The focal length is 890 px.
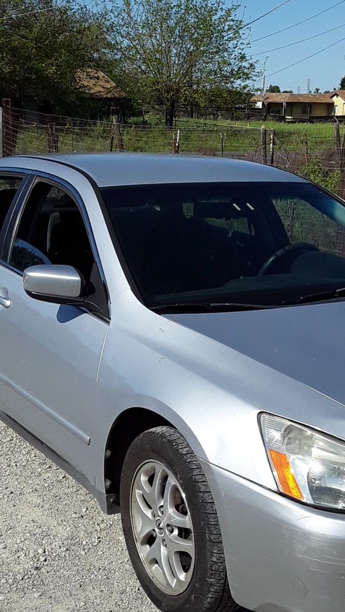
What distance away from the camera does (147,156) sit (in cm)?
464

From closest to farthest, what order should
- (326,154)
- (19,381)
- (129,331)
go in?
(129,331) → (19,381) → (326,154)

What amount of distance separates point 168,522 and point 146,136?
701 inches

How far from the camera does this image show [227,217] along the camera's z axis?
4.10 m

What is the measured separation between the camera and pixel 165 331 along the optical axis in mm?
3228

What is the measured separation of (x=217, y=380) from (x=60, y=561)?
1234 mm

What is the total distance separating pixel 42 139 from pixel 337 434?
16.1 meters

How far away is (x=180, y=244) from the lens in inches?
149

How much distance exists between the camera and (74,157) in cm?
458

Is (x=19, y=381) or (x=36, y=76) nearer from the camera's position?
(x=19, y=381)

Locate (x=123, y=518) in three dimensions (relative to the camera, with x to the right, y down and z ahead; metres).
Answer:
(-0.19, 0.81, 3.39)

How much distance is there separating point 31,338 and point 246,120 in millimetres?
63769

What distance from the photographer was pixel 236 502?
2.69 meters

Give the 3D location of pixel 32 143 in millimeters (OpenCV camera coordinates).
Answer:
(-2809, -3272, 18251)

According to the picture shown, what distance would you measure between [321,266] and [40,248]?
1315 millimetres

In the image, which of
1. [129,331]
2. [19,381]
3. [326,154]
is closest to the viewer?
[129,331]

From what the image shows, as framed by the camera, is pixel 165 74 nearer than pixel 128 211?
No

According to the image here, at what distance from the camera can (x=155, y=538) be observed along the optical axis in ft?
10.6

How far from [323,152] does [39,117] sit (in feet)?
29.0

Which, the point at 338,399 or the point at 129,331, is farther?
the point at 129,331

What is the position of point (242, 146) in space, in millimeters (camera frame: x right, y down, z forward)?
(1684, -3864, 21661)

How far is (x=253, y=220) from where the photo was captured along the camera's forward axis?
166 inches

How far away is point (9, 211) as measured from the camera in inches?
180
